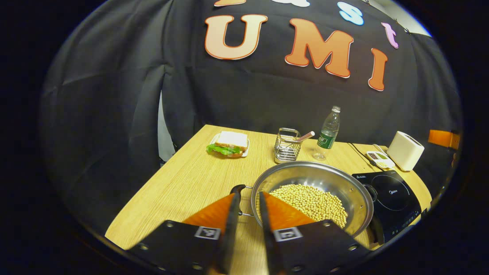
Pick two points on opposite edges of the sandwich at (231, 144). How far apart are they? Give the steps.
Physical span ≈ 10.5 cm
Endpoints: (214, 142), (247, 146)
Apparent span = √((247 - 214)² + (146 - 142)²) = 33 px
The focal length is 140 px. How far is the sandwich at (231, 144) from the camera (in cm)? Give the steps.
Distance from the camera = focal length × physical span / apparent span = 140 × 10.5 / 33 = 44.5 cm
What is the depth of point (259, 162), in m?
0.439
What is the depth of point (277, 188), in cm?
29.9
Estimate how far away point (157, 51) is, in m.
0.532
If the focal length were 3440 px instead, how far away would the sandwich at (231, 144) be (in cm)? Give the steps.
Distance from the camera = focal length × physical span / apparent span = 3440 × 10.5 / 33 = 1094.5 cm
